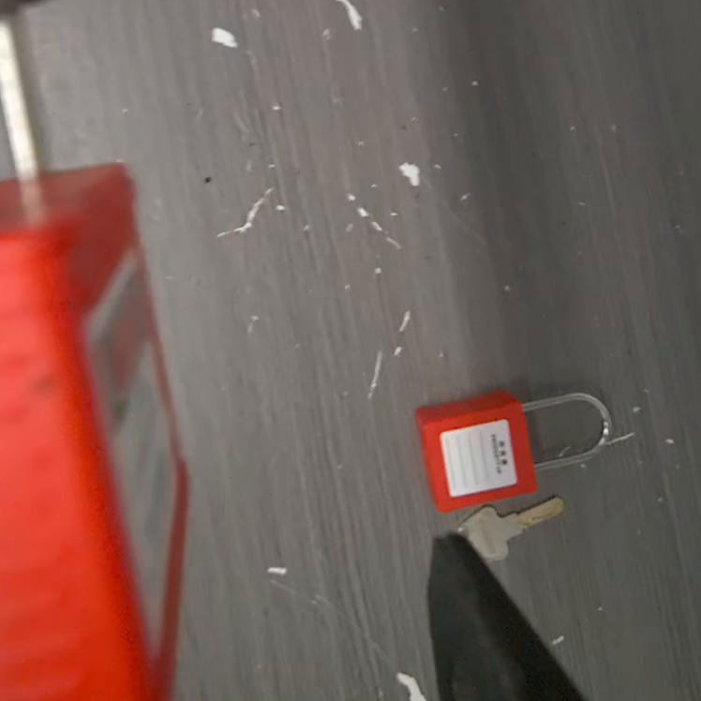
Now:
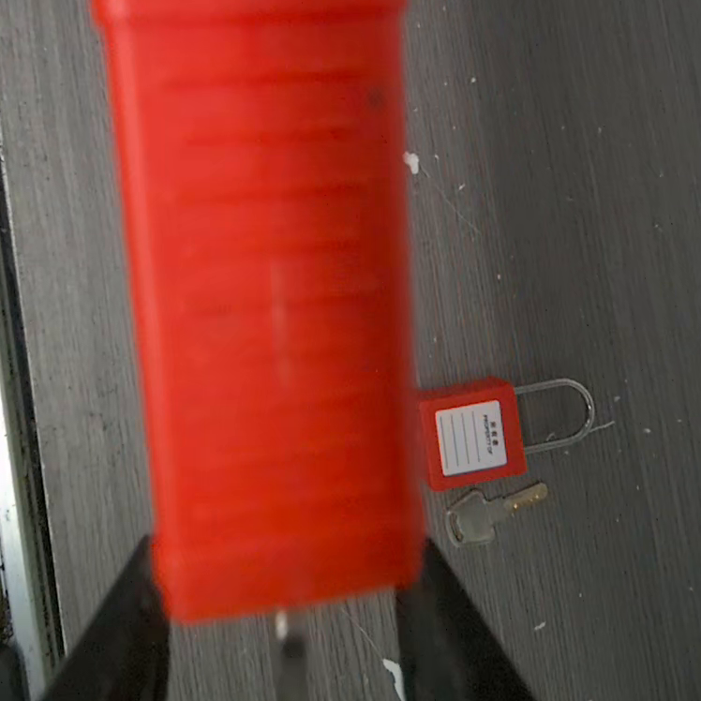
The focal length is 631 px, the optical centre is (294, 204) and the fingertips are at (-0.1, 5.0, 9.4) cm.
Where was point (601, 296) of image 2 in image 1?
[617, 304]
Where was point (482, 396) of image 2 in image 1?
[490, 416]
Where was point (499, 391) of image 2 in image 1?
[507, 410]
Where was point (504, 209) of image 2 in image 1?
[511, 217]
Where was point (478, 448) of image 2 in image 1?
[486, 468]
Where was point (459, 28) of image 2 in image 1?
[458, 29]
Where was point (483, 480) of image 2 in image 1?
[493, 499]
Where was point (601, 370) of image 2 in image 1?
[618, 381]
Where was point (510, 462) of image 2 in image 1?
[520, 481]
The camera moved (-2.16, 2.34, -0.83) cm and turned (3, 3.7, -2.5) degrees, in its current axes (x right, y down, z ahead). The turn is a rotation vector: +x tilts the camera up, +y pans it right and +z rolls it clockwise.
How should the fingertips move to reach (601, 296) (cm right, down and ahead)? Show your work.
In image 1: (617, 304)
Lens distortion: small
Corrected for the turn = (617, 304) rotated by (-3, -3.7, 2.5) degrees = (565, 348)
Disparity in y = 348 − 296 = 52 px
Pixels from centre = 348 − 204 = 144 px
Depth = (focal length × move down − pixels from centre × move ahead) ÷ disparity = (631 × 2.34 − 144 × (-0.83)) ÷ 52 = (1476.54 − (-119.52)) ÷ 52 = 1596.06 ÷ 52 = 30.7 cm
Right of the camera ≈ 15.1 cm
Down from the camera ≈ 4.2 cm
Offset = (right, down, depth) − fingertips = (15.1, 4.2, 30.7) − (-0.1, 5.0, 9.4) = (15.2, -0.8, 21.3) cm
Would the fingertips close on that exact spot? no
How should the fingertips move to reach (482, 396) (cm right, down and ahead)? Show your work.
In image 1: (490, 416)
Lens distortion: small
Corrected for the turn = (490, 416) rotated by (-3, -3.7, 2.5) degrees = (439, 457)
Disparity in y = 457 − 396 = 61 px
Pixels from centre = 457 − 204 = 253 px
Depth = (focal length × move down − pixels from centre × move ahead) ÷ disparity = (631 × 2.34 − 253 × (-0.83)) ÷ 61 = (1476.54 − (-209.99)) ÷ 61 = 1686.53 ÷ 61 = 27.6 cm
Right of the camera ≈ 8.3 cm
Down from the camera ≈ 7.9 cm
Offset = (right, down, depth) − fingertips = (8.3, 7.9, 27.6) − (-0.1, 5.0, 9.4) = (8.4, 2.9, 18.2) cm
Would the fingertips close on that exact spot? no
